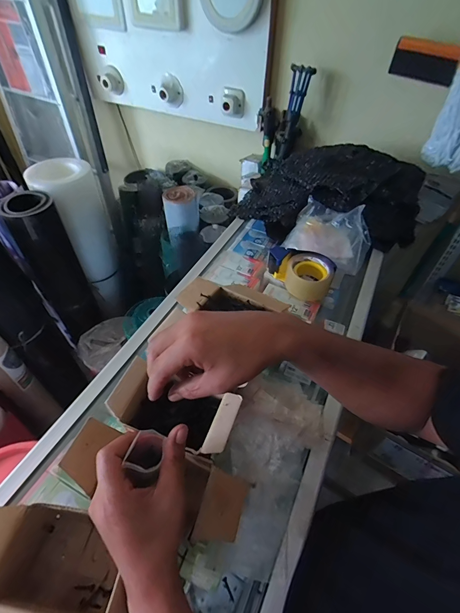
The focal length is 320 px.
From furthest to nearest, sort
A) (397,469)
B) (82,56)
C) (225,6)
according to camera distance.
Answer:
(82,56) → (225,6) → (397,469)

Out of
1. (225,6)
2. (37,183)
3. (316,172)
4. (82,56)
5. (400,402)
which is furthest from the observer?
(82,56)

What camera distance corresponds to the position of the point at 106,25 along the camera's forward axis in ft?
4.003

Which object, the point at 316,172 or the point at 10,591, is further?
the point at 316,172

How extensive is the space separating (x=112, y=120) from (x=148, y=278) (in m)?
0.793

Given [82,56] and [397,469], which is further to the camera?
[82,56]

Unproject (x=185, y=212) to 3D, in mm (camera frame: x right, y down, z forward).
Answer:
(-152, -324, 1089)

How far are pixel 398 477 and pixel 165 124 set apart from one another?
1621 millimetres

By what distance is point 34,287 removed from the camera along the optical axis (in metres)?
1.370

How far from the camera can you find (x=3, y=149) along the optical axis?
76.84 inches

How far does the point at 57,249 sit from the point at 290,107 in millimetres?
952

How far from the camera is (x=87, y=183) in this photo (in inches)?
49.69

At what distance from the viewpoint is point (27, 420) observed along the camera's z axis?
135.1 cm

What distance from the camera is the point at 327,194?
31.54 inches

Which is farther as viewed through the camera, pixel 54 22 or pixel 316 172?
pixel 54 22

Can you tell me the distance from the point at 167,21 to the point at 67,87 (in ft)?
1.819

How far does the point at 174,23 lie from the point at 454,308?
4.572ft

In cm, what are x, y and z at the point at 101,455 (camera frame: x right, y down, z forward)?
(-11.9, 13.7, 29.2)

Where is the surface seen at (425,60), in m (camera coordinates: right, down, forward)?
(0.523, -0.658, 0.846)

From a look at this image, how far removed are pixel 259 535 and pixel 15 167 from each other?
2439mm

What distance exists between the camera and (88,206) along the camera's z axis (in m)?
1.285

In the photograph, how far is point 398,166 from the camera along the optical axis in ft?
2.900

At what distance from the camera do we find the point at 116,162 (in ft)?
5.440
